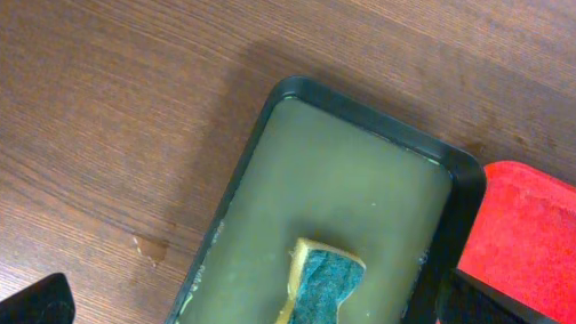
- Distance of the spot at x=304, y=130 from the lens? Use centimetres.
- 32.6 cm.
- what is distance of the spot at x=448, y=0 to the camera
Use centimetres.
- 36.5 cm.
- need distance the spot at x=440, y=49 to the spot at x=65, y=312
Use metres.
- 0.365 m.
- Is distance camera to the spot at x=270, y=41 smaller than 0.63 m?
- Yes.
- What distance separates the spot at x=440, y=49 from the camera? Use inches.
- 14.1 in.
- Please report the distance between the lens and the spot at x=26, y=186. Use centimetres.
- 28.9 cm.
